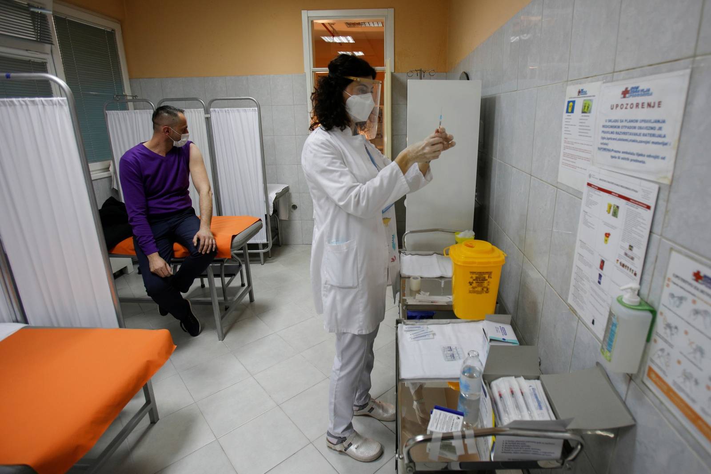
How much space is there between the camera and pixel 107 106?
13.0 ft

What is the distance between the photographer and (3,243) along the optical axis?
1721 mm

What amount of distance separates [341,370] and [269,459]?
1.81 feet

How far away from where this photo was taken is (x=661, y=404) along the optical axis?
72cm

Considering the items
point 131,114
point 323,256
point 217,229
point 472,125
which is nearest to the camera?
point 323,256

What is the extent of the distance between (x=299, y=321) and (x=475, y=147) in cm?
171

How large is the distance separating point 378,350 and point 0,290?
1964 millimetres

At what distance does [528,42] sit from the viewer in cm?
145

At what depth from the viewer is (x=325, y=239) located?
1.46 metres

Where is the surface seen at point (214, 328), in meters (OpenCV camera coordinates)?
(-1.02, 0.66, 2.72)

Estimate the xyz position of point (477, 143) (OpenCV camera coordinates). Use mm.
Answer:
(664, -507, 2057)

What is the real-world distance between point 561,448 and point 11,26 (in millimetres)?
4247

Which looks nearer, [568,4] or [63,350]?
[568,4]

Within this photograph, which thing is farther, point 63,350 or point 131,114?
point 131,114

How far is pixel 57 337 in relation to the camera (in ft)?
5.43

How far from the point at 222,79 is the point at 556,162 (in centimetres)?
381

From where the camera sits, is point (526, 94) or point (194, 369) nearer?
point (526, 94)

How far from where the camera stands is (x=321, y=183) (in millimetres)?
1349

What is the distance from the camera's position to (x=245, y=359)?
237 cm

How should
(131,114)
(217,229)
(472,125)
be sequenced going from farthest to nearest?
(131,114) > (217,229) > (472,125)

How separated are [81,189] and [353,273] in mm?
1266

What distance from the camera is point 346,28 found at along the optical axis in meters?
5.81

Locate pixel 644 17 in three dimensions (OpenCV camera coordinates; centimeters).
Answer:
(59, -45, 77)
